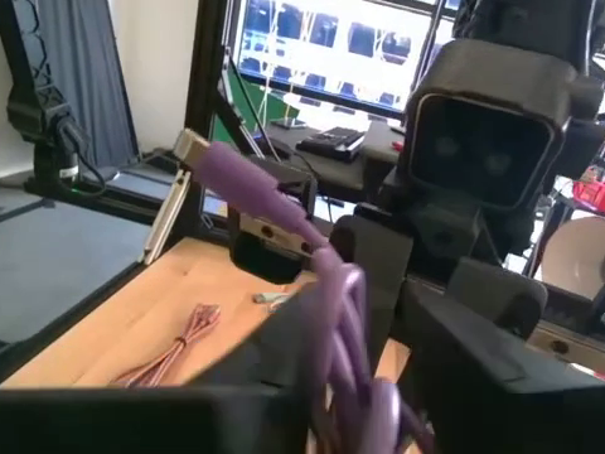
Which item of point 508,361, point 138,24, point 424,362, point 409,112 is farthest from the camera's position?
point 138,24

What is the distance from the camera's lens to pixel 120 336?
44.3 cm

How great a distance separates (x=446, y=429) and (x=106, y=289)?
0.510 metres

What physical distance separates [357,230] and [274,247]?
0.060 metres

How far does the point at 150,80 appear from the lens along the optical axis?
10.865 ft

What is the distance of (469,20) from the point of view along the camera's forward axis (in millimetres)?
173

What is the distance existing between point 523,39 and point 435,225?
0.277 ft

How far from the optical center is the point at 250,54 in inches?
138.11

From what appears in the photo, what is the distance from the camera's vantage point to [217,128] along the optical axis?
62.7cm

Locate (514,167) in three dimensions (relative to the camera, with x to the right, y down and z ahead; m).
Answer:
(0.073, -0.021, 0.135)

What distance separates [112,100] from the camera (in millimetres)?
3115

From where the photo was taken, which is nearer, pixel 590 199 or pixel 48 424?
pixel 48 424

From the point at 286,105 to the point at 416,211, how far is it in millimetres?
3561

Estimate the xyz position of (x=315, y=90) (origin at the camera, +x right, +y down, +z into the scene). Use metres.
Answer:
(0.120, -1.168, 3.482)

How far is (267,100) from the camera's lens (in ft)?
11.670

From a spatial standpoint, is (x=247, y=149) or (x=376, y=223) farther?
(x=247, y=149)

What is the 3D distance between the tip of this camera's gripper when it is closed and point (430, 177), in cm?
6.7

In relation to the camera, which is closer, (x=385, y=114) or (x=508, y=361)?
(x=508, y=361)

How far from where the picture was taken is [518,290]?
0.407 feet

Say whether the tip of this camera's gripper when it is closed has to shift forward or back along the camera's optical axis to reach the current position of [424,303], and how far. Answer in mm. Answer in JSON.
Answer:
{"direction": "back", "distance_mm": 20}

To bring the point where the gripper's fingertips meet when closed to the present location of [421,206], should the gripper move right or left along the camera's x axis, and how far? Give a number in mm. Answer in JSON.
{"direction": "right", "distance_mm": 28}

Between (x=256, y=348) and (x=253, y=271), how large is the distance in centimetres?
13.0

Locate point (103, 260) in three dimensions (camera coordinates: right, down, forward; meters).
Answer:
(-0.988, 0.167, 2.103)

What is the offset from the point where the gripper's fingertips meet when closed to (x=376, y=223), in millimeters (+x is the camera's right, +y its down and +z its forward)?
(9, -20, 37)

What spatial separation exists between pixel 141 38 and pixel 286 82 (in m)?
1.160

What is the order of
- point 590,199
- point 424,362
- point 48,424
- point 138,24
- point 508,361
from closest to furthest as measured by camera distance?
point 48,424, point 508,361, point 424,362, point 590,199, point 138,24

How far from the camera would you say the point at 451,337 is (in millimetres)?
73
